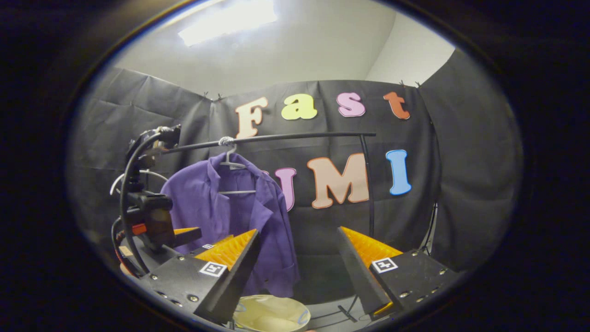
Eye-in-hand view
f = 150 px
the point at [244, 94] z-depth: 103 centimetres
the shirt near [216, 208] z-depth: 33 centimetres
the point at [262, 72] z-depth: 167 centimetres
